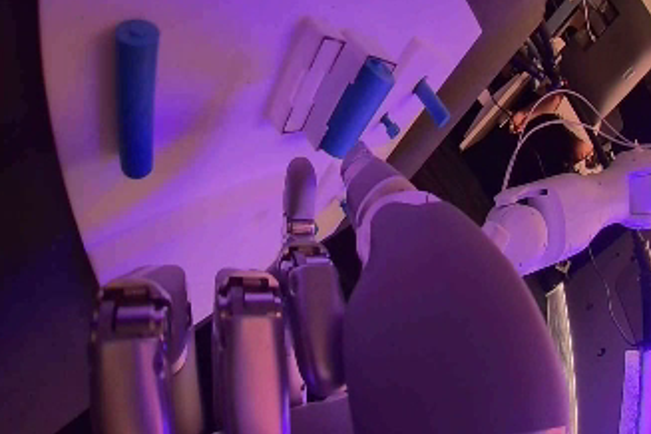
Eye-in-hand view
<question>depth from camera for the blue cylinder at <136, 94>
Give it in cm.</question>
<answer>It's about 6.5cm away.</answer>
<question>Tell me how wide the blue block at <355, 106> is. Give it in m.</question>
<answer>Maybe 0.023m.</answer>
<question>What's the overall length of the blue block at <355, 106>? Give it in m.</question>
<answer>Approximately 0.059m.</answer>
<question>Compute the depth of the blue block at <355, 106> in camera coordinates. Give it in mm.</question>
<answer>Somewhere near 156mm.</answer>
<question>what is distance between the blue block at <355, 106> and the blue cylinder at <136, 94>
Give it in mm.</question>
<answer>Just about 119mm.</answer>
